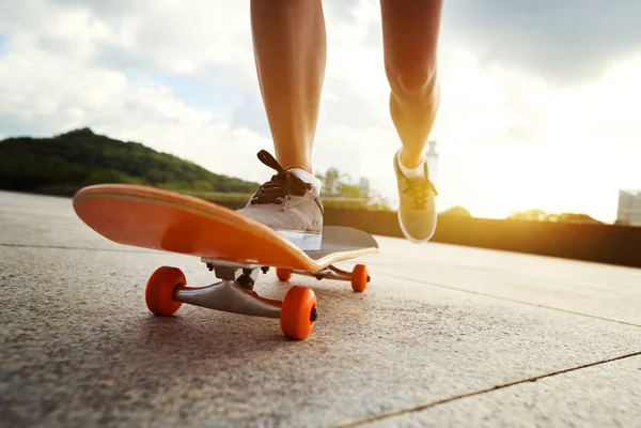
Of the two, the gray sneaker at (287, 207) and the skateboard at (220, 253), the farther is the gray sneaker.
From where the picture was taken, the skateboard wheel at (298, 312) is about 23 in away.
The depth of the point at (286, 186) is 29 in.
